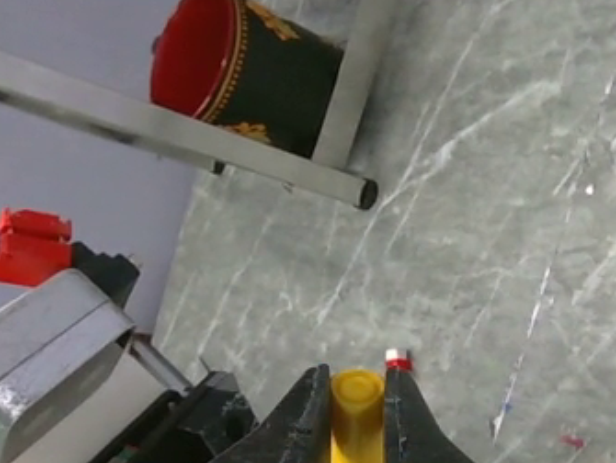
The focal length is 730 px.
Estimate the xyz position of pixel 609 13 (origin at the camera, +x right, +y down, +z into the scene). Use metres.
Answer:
(0.163, -0.118, 0.385)

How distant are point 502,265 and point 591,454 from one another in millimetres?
120

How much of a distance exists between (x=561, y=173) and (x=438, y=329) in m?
0.122

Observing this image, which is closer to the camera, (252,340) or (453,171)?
(453,171)

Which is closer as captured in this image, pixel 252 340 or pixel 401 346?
pixel 401 346

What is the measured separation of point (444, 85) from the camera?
19.26 inches

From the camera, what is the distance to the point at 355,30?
1.703 ft

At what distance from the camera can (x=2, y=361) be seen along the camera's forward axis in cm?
17.2

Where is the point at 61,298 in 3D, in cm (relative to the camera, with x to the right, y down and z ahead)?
(-6.1, 1.7, 18.6)

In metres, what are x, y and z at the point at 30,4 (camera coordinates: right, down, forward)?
(-0.260, -0.213, 0.731)

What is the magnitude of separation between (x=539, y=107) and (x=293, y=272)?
258mm

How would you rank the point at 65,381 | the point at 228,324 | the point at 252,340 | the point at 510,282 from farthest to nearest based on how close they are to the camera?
the point at 228,324 → the point at 252,340 → the point at 510,282 → the point at 65,381

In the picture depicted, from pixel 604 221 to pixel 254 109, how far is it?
240mm

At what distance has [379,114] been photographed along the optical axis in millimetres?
545

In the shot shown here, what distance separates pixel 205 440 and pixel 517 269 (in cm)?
24.1

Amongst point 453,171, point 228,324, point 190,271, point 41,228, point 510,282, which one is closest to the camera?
point 41,228

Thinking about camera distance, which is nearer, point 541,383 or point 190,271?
point 541,383

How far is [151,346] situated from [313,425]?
74.6cm

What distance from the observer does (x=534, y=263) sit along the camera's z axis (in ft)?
1.279

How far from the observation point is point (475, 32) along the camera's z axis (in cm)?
47.5

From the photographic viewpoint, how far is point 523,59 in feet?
1.421

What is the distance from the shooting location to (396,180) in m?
0.509

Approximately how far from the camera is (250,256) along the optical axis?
66.6 cm
